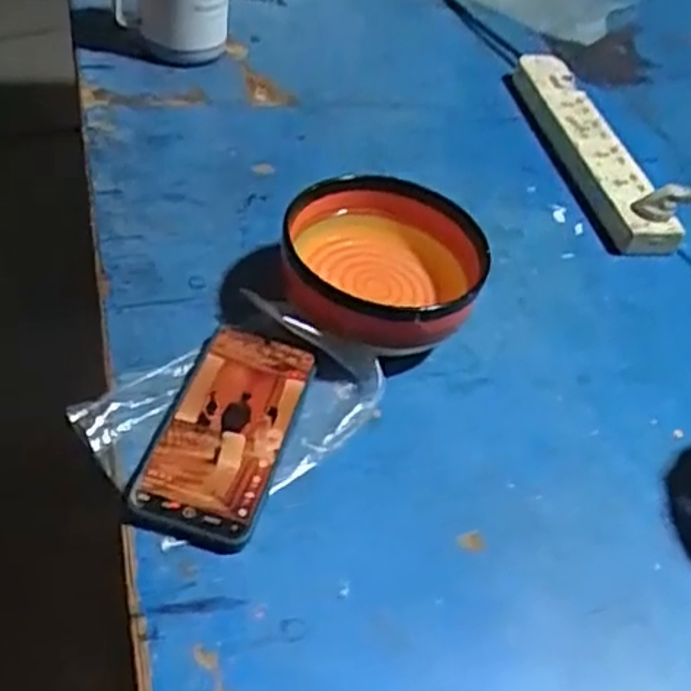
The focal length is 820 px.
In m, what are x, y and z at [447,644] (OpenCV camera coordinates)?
(0.057, 0.169, 0.465)

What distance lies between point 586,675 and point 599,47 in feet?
2.667

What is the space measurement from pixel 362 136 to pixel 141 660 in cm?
54.1

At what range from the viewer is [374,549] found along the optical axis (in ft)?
1.634

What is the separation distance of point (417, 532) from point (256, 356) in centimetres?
16.5

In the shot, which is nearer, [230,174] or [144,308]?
[144,308]

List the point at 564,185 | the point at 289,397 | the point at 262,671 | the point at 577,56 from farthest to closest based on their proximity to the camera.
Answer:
the point at 577,56, the point at 564,185, the point at 289,397, the point at 262,671

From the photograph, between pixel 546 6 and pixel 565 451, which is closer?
pixel 565 451

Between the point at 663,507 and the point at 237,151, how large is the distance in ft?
1.542

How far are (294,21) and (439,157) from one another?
0.318m

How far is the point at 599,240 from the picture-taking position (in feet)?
2.456

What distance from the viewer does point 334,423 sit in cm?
55.6

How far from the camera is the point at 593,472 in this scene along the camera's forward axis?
0.567 metres

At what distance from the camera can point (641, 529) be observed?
0.541 metres

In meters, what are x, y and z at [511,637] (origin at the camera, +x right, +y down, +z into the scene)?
(0.095, 0.167, 0.474)

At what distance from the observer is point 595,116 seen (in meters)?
0.845

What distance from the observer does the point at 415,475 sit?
539 mm

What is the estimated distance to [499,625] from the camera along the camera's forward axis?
1.565 ft

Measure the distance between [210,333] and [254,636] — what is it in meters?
0.230

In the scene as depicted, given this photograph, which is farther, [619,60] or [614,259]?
[619,60]

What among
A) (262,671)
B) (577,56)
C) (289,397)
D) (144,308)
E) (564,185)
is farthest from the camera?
(577,56)

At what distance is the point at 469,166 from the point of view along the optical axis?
809 millimetres

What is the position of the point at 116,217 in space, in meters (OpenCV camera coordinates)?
(-0.189, -0.106, 0.675)
